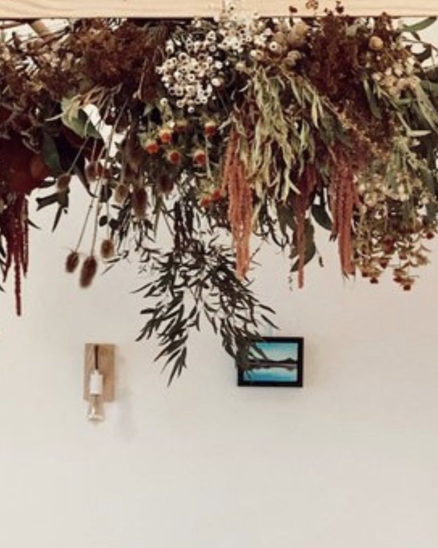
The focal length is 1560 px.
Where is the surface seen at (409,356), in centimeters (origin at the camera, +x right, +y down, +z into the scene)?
(83, 36, 676)

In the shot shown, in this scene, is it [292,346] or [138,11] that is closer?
[138,11]

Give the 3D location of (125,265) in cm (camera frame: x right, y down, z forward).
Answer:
(-41, -4, 687)

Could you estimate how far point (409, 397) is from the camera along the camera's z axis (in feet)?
22.1

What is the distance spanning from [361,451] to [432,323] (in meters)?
0.64

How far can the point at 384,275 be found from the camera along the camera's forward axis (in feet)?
21.9

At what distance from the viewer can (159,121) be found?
143 inches

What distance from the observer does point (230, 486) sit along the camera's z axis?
6.75 metres

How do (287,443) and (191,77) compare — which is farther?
(287,443)

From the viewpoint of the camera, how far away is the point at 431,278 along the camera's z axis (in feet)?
22.3

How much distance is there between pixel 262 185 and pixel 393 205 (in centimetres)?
53

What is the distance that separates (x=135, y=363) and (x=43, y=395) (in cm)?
43

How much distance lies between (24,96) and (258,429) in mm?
3312

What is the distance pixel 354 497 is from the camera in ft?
22.0

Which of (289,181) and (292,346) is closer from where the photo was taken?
(289,181)

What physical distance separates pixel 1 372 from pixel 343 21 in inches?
148

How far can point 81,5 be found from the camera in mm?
3431

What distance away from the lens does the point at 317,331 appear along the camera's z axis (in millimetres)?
6810

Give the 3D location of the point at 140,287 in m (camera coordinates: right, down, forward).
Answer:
(-0.34, 0.06, 6.76)

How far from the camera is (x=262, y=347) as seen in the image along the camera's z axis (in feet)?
22.2

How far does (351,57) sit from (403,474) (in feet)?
11.6
